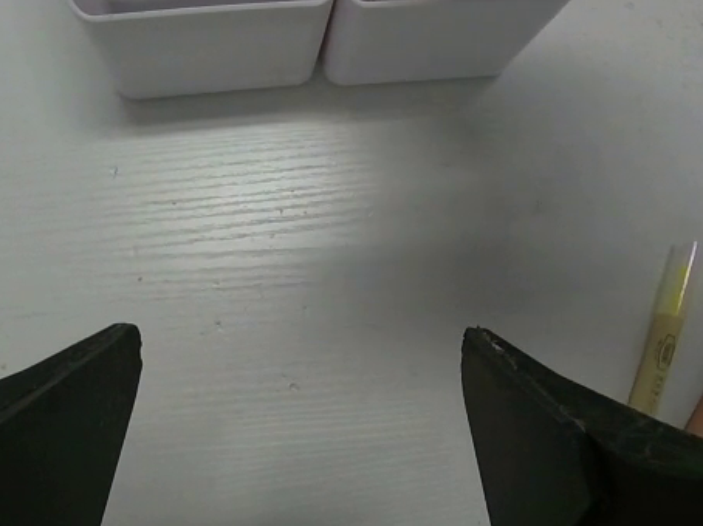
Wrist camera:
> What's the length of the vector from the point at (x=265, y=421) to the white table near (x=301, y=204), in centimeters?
9.7 cm
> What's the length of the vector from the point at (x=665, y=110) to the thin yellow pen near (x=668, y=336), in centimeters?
11.5 cm
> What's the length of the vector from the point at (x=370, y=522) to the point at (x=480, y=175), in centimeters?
16.6 cm
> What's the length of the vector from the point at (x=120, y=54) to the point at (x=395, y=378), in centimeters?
17.5 cm
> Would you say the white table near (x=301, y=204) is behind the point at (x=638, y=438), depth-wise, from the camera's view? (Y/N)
Y
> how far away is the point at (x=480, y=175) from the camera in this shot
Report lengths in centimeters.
29.3 cm
